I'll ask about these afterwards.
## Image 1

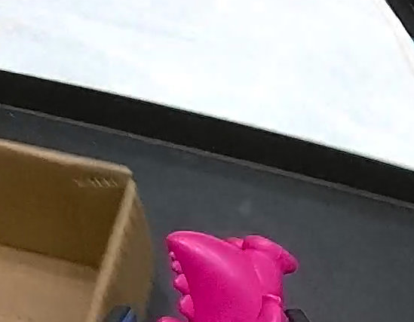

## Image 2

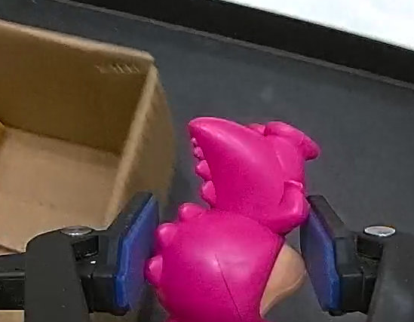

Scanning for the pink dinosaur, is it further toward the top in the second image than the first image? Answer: yes
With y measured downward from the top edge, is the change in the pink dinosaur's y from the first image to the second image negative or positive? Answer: negative
